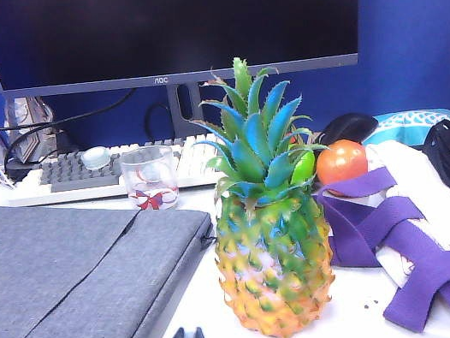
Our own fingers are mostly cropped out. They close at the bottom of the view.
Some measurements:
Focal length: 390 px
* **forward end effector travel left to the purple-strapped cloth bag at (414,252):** 20 centimeters.
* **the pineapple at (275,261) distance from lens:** 29 centimeters.
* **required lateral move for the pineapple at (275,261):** Right.
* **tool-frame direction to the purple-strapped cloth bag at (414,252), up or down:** Down.
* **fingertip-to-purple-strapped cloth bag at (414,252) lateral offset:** 17 centimeters to the right.
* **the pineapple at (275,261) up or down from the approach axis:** Down.
